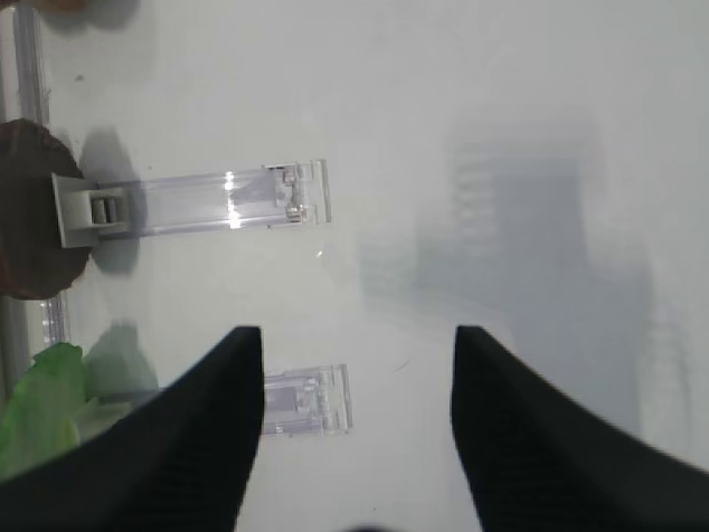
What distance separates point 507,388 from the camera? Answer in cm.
9.0
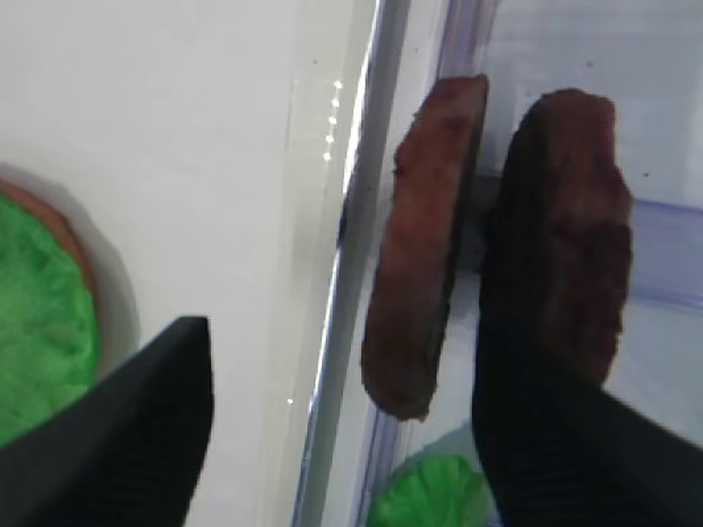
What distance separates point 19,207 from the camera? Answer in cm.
20.8
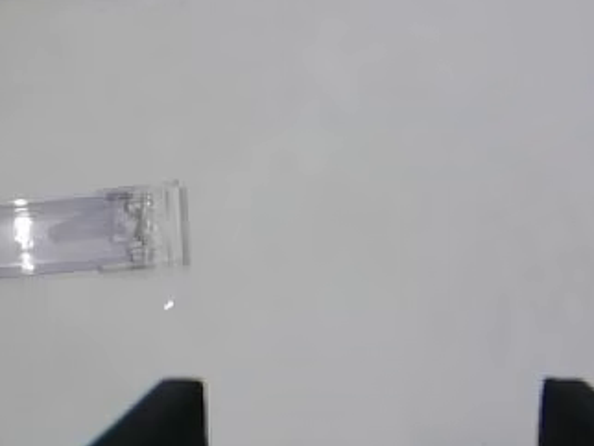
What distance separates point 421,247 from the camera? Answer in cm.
40.3
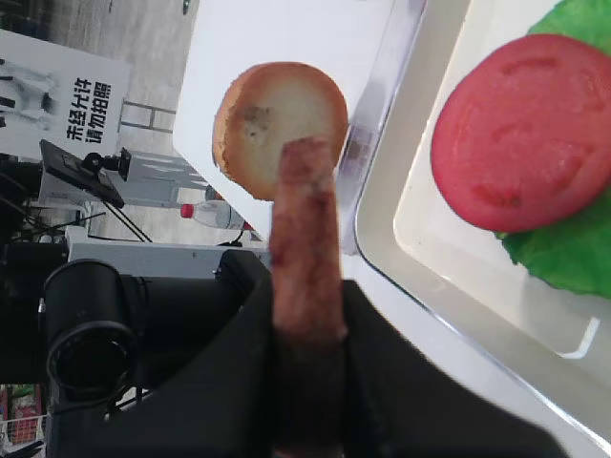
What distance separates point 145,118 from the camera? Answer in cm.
332.0
